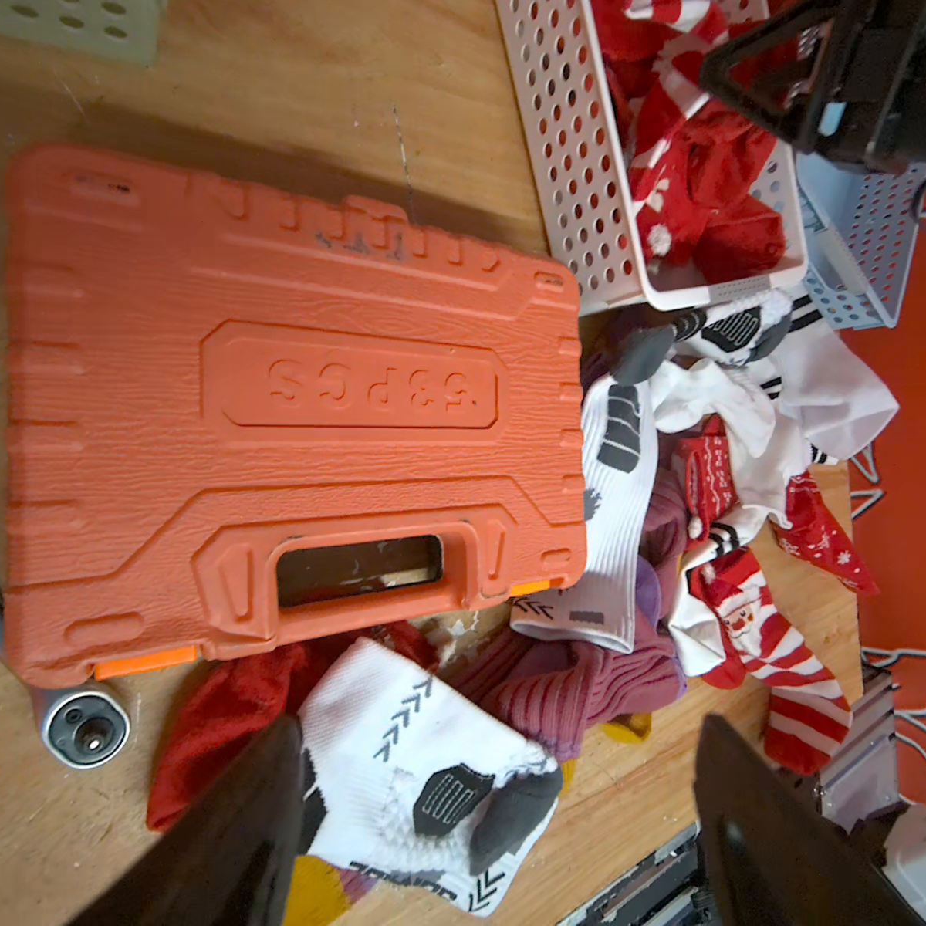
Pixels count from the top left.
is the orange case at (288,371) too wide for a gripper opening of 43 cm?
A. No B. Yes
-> A. No
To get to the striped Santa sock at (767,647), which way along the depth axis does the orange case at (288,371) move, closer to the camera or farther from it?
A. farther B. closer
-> A. farther
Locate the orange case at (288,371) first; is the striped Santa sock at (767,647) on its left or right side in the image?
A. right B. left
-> A. right
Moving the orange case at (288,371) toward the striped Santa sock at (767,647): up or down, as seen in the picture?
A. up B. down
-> B. down
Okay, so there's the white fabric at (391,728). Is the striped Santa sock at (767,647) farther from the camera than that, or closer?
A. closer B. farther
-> B. farther
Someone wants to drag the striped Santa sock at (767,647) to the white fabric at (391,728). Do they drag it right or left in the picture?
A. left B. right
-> A. left
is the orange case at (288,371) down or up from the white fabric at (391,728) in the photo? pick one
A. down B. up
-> B. up
